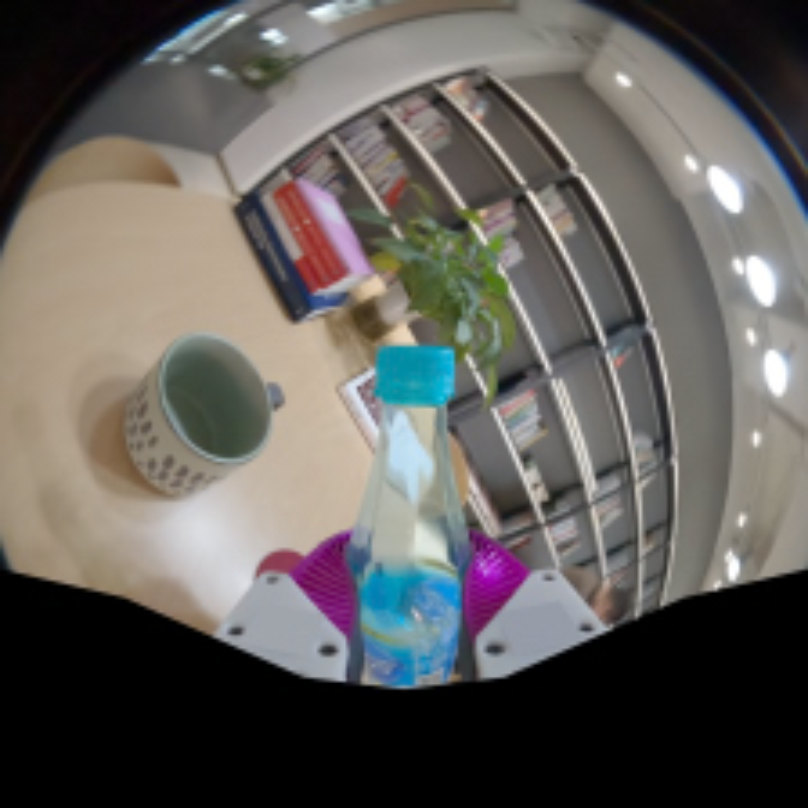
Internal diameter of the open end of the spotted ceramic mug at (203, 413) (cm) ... 9.1
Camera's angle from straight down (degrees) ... 71
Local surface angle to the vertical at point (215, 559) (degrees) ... 90
